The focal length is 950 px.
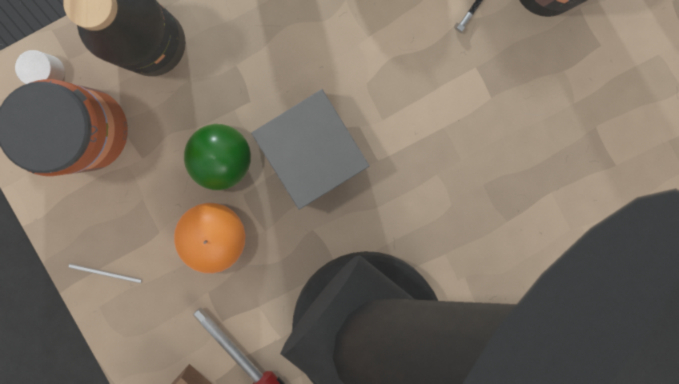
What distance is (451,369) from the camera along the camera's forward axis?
0.384 meters

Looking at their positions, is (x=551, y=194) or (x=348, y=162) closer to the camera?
(x=348, y=162)

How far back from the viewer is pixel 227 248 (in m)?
0.784

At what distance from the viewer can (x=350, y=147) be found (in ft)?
2.487

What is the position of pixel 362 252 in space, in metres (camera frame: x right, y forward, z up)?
(0.020, 0.828, -0.053)

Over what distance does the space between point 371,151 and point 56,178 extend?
27.7cm

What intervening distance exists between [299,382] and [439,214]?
19.4cm

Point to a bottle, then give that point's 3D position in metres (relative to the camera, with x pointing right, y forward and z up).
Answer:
[130, 34], at (-0.145, 0.656, 0.110)

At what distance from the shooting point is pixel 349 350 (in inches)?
24.85

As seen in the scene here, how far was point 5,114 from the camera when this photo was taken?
0.685 m

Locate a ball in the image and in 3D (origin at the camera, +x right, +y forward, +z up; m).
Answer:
(217, 157), at (-0.100, 0.774, 0.029)

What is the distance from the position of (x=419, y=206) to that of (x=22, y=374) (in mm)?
382

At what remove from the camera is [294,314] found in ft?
2.652

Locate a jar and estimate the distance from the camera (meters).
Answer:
(61, 128), 0.686 meters

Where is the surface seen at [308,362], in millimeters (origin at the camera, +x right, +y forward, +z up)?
(-23, 712, -129)

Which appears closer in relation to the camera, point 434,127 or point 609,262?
point 609,262

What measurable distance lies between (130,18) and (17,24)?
915 millimetres

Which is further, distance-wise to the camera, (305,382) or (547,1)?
(305,382)

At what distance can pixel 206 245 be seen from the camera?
0.779 meters

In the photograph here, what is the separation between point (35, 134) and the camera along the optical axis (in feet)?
2.251
